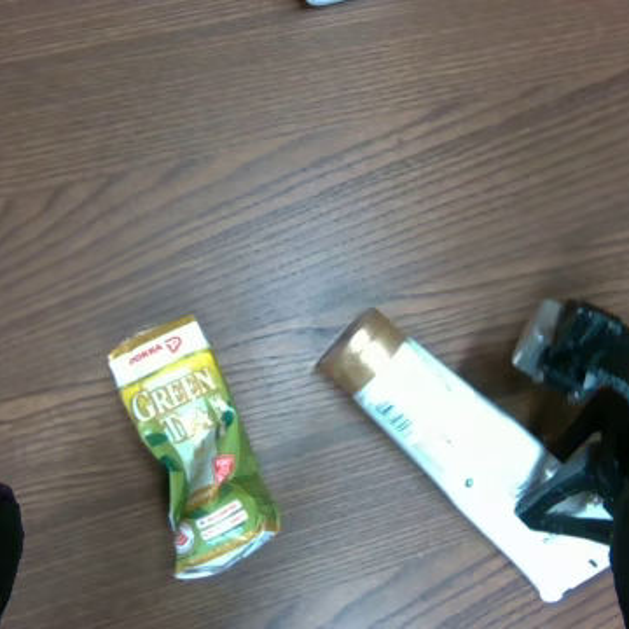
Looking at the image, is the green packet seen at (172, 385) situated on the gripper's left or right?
left
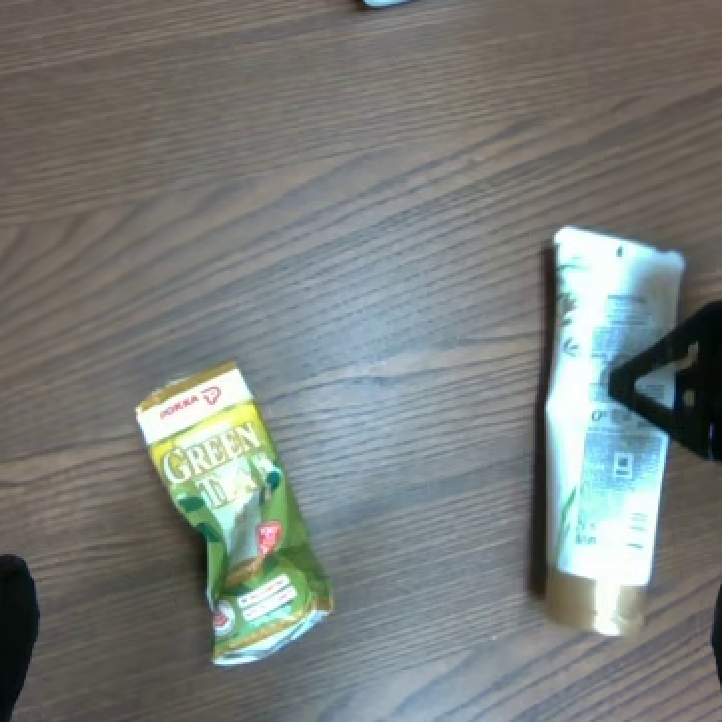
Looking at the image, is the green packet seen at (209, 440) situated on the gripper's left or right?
left
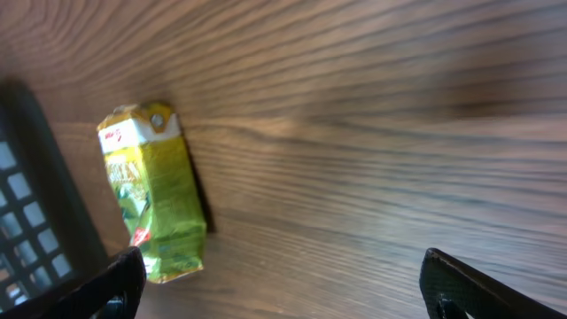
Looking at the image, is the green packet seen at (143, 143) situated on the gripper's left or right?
left
